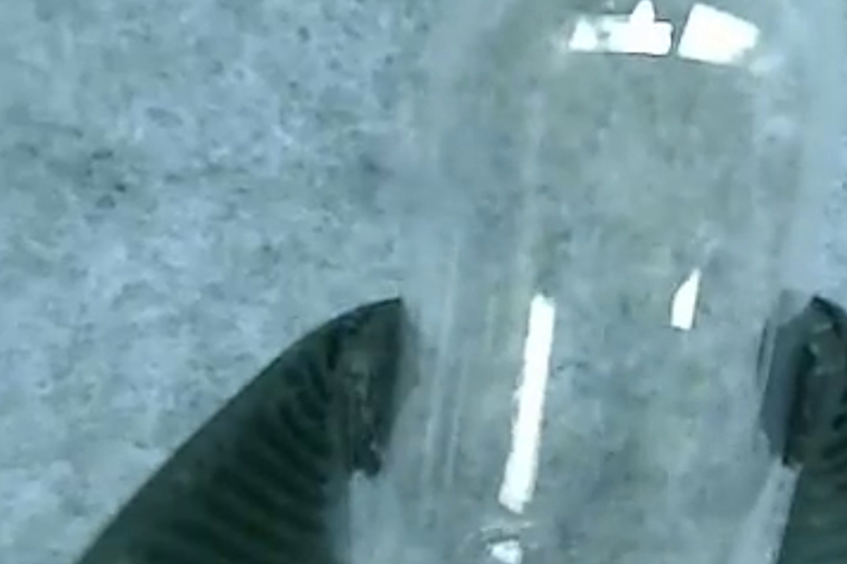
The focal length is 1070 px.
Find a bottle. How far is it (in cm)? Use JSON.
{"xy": [622, 127], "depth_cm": 11.3}
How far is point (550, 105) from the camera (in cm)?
11.3
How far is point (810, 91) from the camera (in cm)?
12.2
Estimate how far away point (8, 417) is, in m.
0.126
